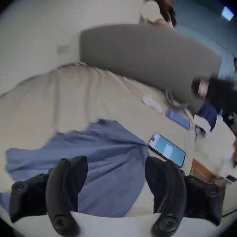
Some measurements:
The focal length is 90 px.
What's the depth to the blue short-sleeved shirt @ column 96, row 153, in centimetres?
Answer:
It's about 22.7 centimetres away.
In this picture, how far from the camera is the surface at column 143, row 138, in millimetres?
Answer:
314 millimetres.
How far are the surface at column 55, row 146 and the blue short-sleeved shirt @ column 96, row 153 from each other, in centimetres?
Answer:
About 13.5 centimetres, straight-line.
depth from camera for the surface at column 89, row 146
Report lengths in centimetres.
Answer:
That's 24.1 centimetres.
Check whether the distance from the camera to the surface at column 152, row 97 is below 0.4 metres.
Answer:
no
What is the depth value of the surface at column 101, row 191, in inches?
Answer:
Depth: 6.5 inches.
